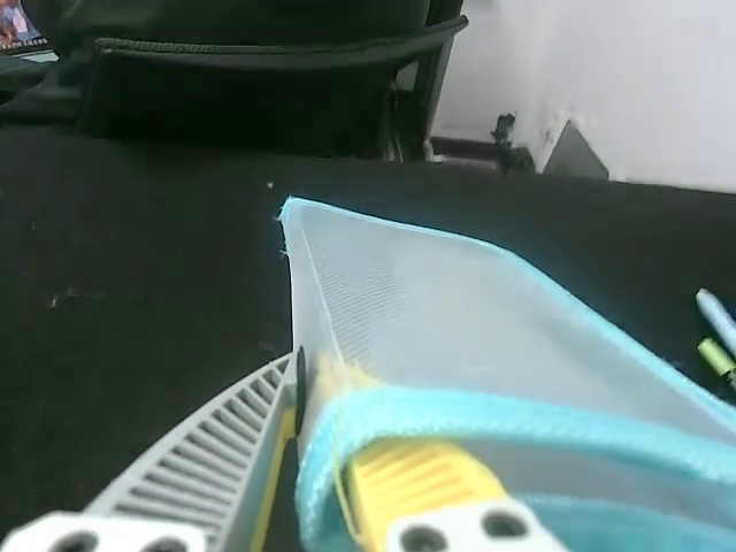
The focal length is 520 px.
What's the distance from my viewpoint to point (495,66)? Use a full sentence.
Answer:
As far as I can tell, point (495,66) is 126.8 centimetres from the camera.
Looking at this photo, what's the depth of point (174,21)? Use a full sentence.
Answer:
Point (174,21) lies at roughly 47.0 centimetres from the camera.
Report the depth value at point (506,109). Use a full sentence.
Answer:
The distance between the lens and point (506,109) is 134.3 centimetres.
